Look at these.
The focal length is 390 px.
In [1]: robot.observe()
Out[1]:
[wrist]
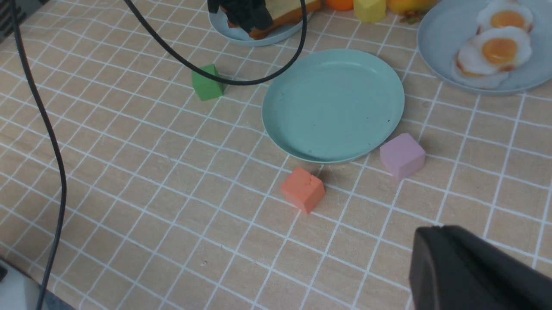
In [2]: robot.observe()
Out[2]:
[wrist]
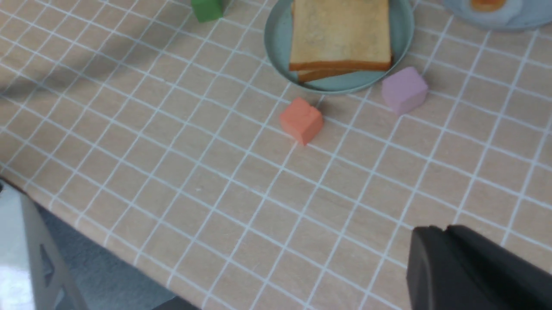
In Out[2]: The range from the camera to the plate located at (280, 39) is 20.9 inches.
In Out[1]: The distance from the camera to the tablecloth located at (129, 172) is 22.3 inches.
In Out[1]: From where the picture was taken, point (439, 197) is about 17.5 inches away.
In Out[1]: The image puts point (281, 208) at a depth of 19.0 inches.
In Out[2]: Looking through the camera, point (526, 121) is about 17.0 inches away.
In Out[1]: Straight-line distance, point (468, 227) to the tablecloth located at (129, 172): 17.7 inches.
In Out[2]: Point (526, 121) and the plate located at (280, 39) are 12.4 inches apart.
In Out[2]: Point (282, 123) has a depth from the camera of 18.2 inches.
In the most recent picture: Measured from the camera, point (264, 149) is 19.0 inches away.
